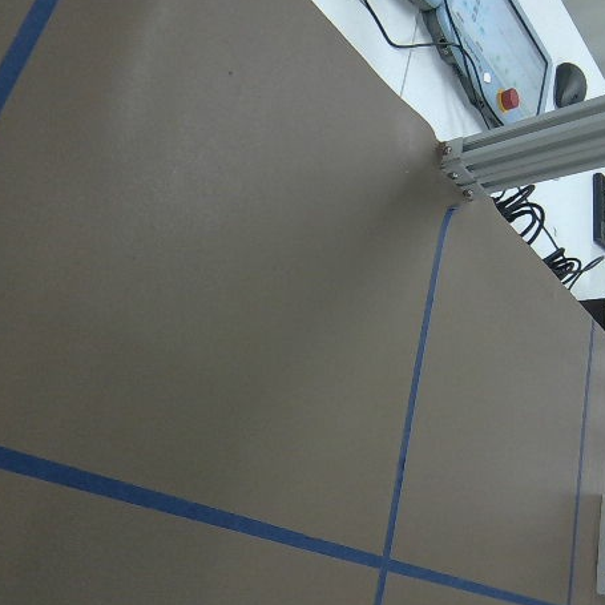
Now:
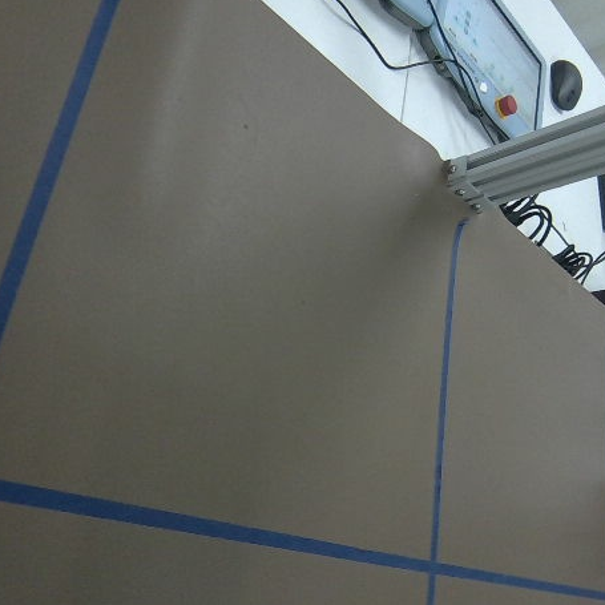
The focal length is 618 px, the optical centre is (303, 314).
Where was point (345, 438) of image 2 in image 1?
[305, 417]
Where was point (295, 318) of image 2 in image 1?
[264, 284]
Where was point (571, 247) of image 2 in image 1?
[560, 251]
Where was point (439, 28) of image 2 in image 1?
[447, 10]
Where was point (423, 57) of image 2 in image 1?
[428, 39]
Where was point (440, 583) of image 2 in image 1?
[391, 580]
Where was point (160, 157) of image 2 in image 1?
[129, 89]
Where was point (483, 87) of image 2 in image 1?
[486, 77]
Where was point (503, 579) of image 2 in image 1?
[458, 582]
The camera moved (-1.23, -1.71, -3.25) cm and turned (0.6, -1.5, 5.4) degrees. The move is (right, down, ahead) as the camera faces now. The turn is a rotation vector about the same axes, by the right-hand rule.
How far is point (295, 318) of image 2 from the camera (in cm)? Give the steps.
Same point in image 1: (264, 284)
Lens distortion: small
Corrected for the turn = (264, 284) rotated by (-0.6, 1.5, -5.4) degrees = (278, 294)
Shift in y = 294 - 318 = -24 px
Pixels from centre = 294 - 314 = -20 px
Depth = (focal length * move down - pixels from centre * move ahead) / shift = (618 * (-1.71) - (-20) * (-3.25)) / (-24) = (-1056.78 - 65) / (-24) = -1121.78 / (-24) = 46.7 cm
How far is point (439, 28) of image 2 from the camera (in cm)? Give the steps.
Same point in image 1: (447, 10)
Lens distortion: small
Corrected for the turn = (447, 10) rotated by (-0.6, 1.5, -5.4) degrees = (434, 3)
Shift in y = 3 - 28 = -25 px
Pixels from centre = 3 - 314 = -311 px
Depth = (focal length * move down - pixels from centre * move ahead) / shift = (618 * (-1.71) - (-311) * (-3.25)) / (-25) = (-1056.78 - 1010.75) / (-25) = -2067.53 / (-25) = 82.7 cm
